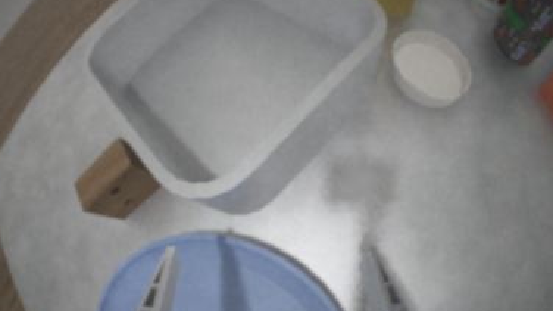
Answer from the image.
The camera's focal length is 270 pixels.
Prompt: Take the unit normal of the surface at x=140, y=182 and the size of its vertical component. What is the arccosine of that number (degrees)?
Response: approximately 90 deg

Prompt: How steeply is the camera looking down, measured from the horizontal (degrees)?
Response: approximately 69 deg

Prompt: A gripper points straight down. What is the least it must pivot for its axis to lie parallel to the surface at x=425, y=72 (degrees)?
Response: approximately 90 deg

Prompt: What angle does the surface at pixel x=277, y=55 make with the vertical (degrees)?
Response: approximately 90 deg

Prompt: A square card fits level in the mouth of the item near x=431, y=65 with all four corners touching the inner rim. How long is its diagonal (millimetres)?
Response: approximately 78mm

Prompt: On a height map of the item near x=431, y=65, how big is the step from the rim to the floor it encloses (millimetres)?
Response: approximately 17mm

